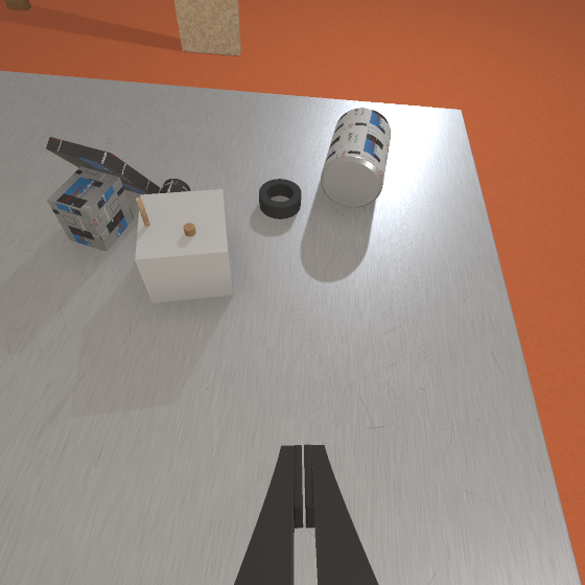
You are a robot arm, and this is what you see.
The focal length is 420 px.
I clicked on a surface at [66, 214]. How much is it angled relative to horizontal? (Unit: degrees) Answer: 90
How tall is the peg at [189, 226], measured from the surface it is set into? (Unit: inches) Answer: 0.3
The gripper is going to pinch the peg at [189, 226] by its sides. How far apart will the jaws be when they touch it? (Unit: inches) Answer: 0.4
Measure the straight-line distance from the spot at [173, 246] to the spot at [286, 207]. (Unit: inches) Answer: 6.3
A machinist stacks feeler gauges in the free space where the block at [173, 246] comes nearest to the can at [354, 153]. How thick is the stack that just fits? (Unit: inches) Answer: 4.9
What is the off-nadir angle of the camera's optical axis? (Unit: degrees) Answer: 36
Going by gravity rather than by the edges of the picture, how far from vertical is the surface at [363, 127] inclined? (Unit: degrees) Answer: 90
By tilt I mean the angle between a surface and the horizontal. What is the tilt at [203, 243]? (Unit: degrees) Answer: 0
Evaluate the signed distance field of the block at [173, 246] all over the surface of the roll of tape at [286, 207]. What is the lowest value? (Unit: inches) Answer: 2.2
